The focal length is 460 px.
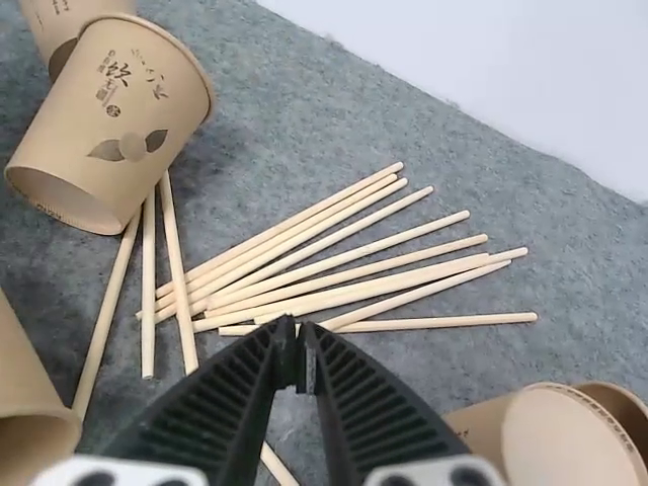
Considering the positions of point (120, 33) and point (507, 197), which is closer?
point (120, 33)

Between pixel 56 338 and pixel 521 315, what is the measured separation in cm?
24.0

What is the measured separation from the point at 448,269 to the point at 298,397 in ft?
0.370

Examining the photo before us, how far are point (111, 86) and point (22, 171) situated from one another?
5.2 cm

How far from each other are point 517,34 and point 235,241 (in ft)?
0.917

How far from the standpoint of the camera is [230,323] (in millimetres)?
215

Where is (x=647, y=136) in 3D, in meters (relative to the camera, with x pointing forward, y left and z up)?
(0.370, -0.264, 0.085)

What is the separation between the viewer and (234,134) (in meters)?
0.293

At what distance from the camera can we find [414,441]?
84 millimetres

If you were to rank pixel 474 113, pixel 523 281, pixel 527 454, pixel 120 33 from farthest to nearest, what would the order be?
pixel 474 113
pixel 523 281
pixel 120 33
pixel 527 454

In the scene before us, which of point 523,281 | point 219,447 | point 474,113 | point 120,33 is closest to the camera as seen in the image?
point 219,447

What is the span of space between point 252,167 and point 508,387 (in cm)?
18.9

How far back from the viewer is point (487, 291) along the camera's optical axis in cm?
26.9

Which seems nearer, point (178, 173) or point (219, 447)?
point (219, 447)

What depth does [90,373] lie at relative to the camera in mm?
190

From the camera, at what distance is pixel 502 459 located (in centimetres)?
13.2

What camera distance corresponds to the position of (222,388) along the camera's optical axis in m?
0.098

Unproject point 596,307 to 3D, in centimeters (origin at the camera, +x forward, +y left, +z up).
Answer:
(28.7, -17.3, -4.1)

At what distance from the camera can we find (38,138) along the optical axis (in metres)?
0.196

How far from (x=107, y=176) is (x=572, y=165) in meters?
0.371

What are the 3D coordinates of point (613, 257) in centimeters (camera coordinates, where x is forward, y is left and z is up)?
(31.5, -20.1, -1.1)

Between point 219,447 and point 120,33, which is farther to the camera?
point 120,33

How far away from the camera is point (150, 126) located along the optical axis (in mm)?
211
